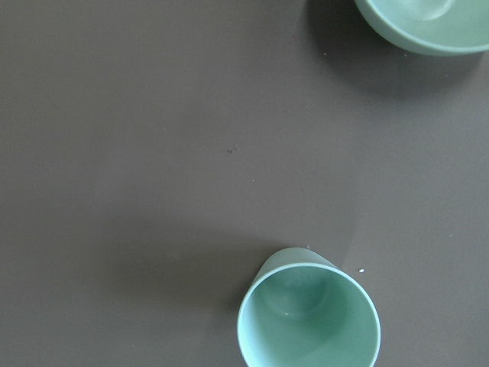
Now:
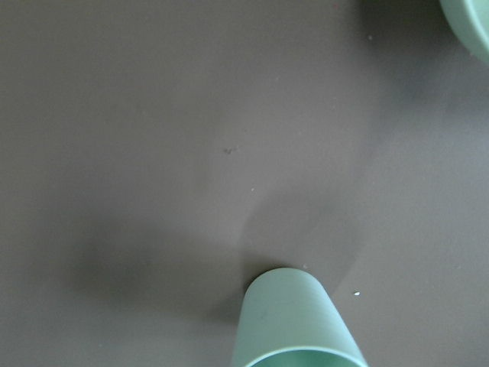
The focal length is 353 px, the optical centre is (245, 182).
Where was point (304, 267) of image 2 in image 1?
[308, 247]
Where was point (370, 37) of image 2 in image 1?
[326, 54]
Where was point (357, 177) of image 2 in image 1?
[339, 160]
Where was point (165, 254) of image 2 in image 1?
[187, 246]
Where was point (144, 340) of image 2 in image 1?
[172, 337]
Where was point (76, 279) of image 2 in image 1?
[113, 277]
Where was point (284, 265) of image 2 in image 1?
[291, 245]
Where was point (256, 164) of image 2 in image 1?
[254, 158]
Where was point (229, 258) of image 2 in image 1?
[242, 245]
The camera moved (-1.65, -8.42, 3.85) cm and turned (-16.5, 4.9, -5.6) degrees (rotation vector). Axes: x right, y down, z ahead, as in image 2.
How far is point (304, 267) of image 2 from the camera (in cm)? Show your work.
Match in image 1: (308, 247)
Lens distortion: small
Without the rotation = (308, 247) rotated by (16.5, -4.9, 5.6) degrees = (275, 149)
Shift in y = 149 − 267 = -118 px
Pixels from centre = 149 − 182 = -33 px
Depth = (focal length × move down − pixels from centre × move ahead) ÷ shift = (353 × (-8.42) − (-33) × 3.85) ÷ (-118) = (-2972.26 − (-127.05)) ÷ (-118) = -2845.21 ÷ (-118) = 24.1 cm
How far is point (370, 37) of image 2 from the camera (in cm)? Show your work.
Match in image 1: (326, 54)
Lens distortion: small
Without the rotation = (326, 54) rotated by (16.5, -4.9, 5.6) degrees = (324, -65)
Shift in y = -65 − 37 = -102 px
Pixels from centre = -65 − 182 = -247 px
Depth = (focal length × move down − pixels from centre × move ahead) ÷ shift = (353 × (-8.42) − (-247) × 3.85) ÷ (-102) = (-2972.26 − (-950.95)) ÷ (-102) = -2021.31 ÷ (-102) = 19.8 cm
